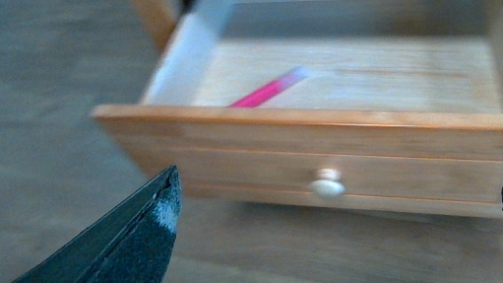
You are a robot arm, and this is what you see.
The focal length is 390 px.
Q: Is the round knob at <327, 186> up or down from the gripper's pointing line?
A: down
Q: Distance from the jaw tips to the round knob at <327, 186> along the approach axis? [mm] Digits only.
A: 164
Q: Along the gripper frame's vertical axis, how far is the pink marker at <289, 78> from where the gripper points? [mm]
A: 144 down
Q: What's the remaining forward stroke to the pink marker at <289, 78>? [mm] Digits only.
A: 314
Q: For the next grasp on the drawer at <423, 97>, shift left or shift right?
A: right
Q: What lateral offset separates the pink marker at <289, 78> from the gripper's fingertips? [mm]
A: 24 left
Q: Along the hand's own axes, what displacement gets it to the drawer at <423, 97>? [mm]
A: 117 right / 143 down / 272 forward
